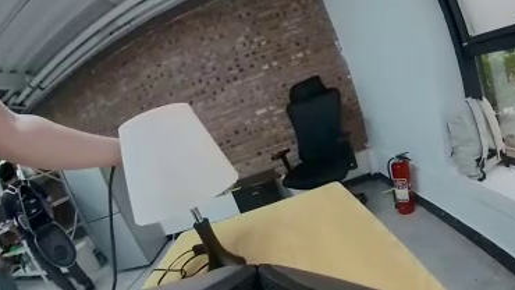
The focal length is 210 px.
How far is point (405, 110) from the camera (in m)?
1.298
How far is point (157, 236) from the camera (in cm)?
227.1
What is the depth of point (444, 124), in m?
0.960
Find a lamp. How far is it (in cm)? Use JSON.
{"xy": [176, 162], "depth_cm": 31.0}
